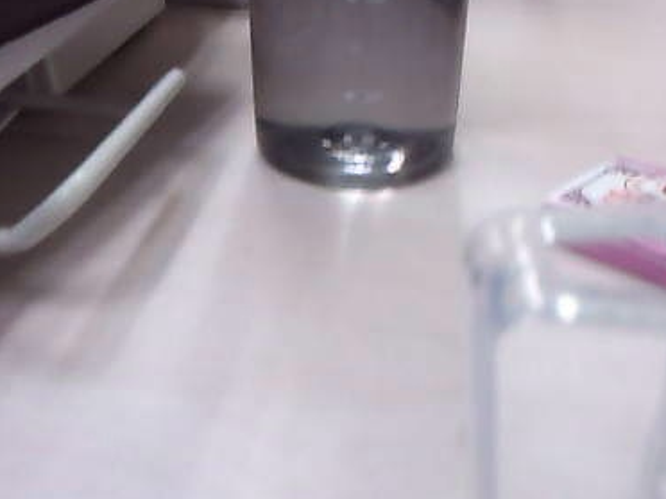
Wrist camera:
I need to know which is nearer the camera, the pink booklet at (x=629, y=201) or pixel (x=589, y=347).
pixel (x=589, y=347)
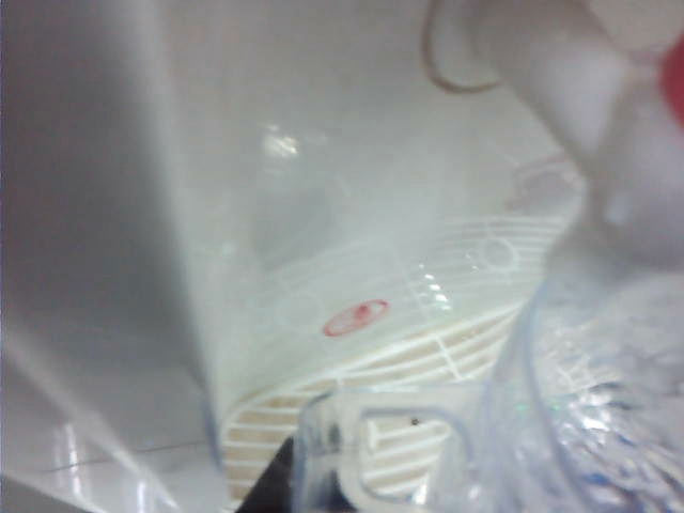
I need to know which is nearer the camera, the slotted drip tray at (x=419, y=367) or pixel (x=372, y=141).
pixel (x=372, y=141)
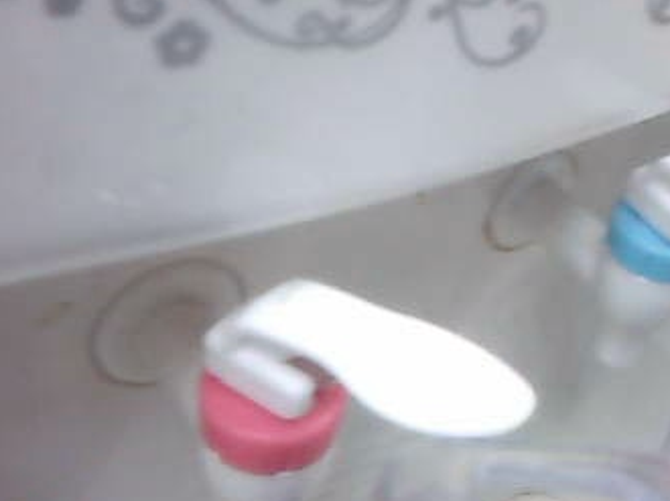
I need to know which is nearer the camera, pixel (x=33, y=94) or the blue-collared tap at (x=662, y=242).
pixel (x=33, y=94)
